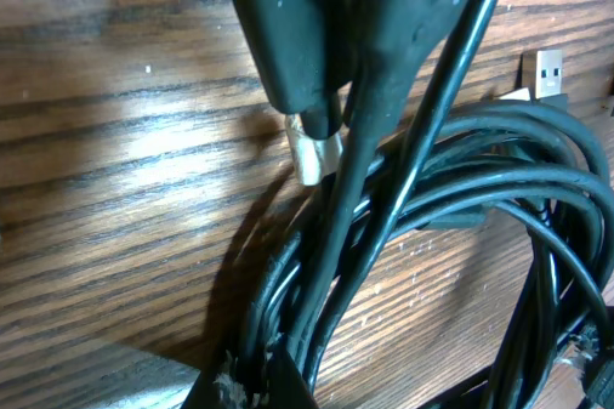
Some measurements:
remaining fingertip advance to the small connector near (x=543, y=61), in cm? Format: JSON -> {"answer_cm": 5.1}
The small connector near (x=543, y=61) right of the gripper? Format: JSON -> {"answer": true}
